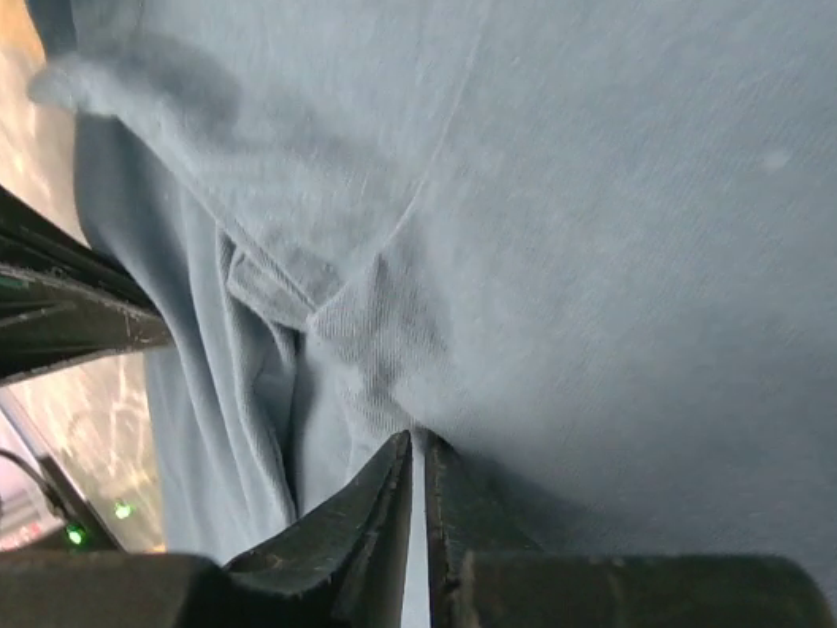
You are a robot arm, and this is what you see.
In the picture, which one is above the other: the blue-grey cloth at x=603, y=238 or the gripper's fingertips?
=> the blue-grey cloth at x=603, y=238
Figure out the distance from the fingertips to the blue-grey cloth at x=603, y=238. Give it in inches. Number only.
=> 2.8
